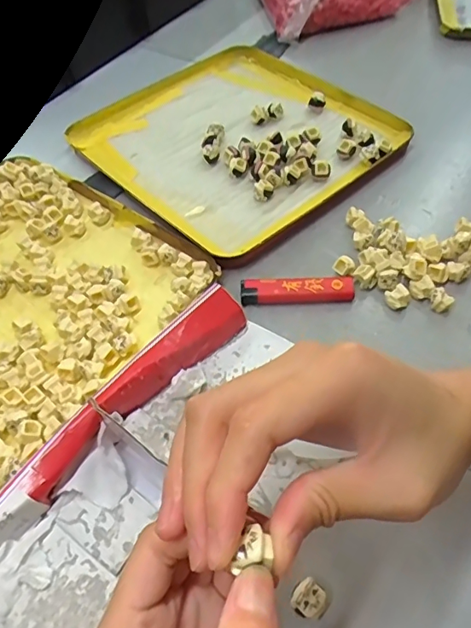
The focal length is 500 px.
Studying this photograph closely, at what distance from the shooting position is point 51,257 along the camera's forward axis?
0.390 meters

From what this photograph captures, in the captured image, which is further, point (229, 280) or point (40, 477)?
point (229, 280)

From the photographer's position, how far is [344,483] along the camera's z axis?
0.571 feet

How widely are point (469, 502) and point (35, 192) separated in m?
0.391

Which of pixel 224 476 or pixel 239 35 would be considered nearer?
pixel 224 476

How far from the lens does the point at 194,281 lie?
358 mm

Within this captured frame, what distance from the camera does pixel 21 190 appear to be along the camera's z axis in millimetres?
423

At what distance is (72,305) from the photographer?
1.152ft

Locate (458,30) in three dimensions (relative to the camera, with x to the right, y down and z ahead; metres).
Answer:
(0.255, -0.324, 0.575)

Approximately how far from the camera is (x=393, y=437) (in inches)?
6.89

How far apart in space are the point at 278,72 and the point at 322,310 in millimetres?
310

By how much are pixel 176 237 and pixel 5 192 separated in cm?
15.5

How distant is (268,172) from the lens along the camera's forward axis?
0.421m

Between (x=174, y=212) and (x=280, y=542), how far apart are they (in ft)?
0.988

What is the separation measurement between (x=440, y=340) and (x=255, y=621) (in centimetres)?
24.6

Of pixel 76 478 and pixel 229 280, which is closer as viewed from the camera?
pixel 76 478

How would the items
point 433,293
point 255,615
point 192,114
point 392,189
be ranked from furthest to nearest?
point 192,114 → point 392,189 → point 433,293 → point 255,615

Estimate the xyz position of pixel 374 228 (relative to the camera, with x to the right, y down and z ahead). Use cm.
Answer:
(10.6, -6.6, 38.6)

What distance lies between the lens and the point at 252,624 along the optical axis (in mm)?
142

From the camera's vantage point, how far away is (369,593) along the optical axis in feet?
0.843

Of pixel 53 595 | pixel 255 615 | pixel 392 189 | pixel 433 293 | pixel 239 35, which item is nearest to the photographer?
pixel 255 615

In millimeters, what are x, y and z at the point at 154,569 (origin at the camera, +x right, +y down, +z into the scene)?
(-29, 91, 179)

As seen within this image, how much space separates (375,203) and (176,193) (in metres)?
0.169
